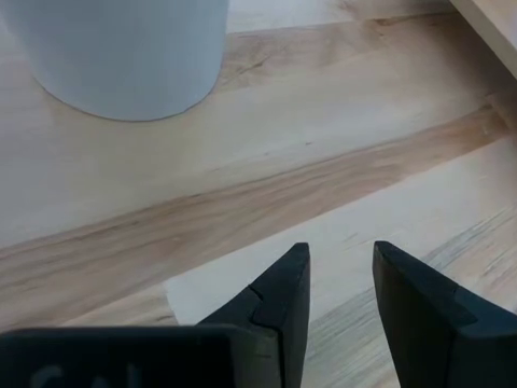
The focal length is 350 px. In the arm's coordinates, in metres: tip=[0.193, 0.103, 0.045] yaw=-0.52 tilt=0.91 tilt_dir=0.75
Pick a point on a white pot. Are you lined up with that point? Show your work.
White pot: pixel (125, 54)
Spot straight below the gripper: (289, 295)
Error right in the image ≈ -0.080 m
Error up in the image ≈ 0.073 m
Image right, in the arm's axes = (cos(yaw), sin(yaw)) = (cos(-0.52), sin(-0.52)) = (0.868, -0.497)
Image up, in the arm's axes = (-sin(yaw), cos(yaw)) = (0.497, 0.868)
Move = error right × image right + error up × image up = -0.080 × (0.868, -0.497) + 0.073 × (0.497, 0.868) = (-0.033, 0.103) m
New position = tip + move = (0.193, 0.103) + (-0.033, 0.103) = (0.160, 0.206) m
Distance to move = √((-0.033)² + 0.103²) = 0.108 m
Lined up (within 0.02 m)? 0.108 ≥ 0.02, so no
